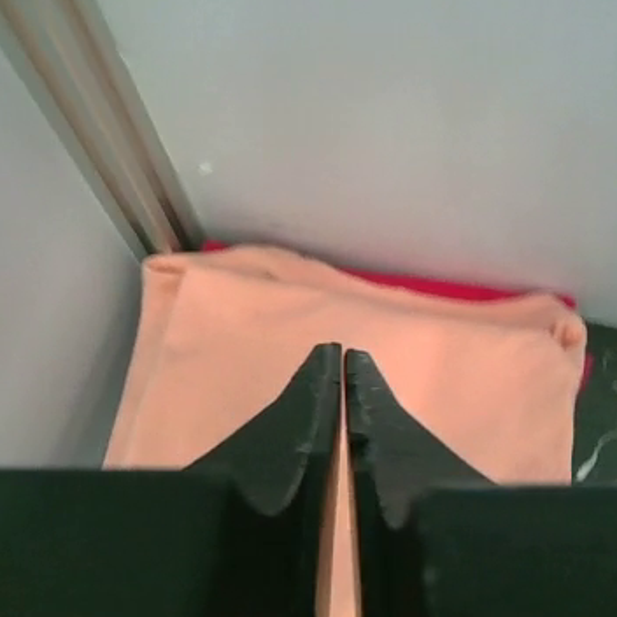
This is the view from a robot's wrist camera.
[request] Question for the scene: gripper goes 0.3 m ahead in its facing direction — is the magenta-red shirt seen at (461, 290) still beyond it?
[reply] nope
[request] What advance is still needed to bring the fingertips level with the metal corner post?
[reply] 0.160 m in the pointing direction.
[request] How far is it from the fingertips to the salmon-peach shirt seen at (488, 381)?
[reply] I'd put it at 0.221 m.
